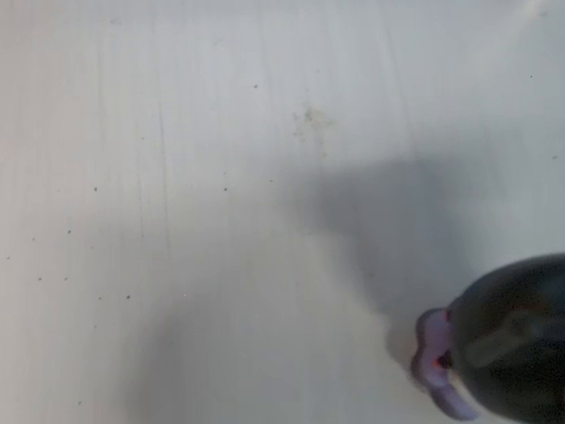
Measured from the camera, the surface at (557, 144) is 17.5 cm away.
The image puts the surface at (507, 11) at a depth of 19.0 cm.
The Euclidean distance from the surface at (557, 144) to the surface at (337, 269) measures 7.8 cm.
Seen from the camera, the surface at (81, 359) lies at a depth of 12.2 cm.
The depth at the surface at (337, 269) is 14.8 cm.
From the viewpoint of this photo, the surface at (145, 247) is 13.7 cm away.
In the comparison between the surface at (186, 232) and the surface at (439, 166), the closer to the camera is the surface at (186, 232).
